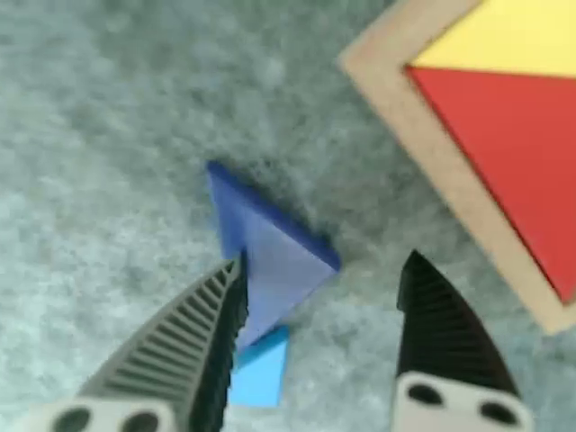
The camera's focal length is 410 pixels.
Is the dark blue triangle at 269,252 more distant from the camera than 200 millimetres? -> No.
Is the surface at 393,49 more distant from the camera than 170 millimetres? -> No.
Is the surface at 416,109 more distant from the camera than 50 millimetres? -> Yes.
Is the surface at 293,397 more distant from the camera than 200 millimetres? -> No.
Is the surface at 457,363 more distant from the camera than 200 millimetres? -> No.
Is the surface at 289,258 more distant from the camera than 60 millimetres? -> Yes.
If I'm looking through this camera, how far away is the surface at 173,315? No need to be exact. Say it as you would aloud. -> Ninety-five millimetres.
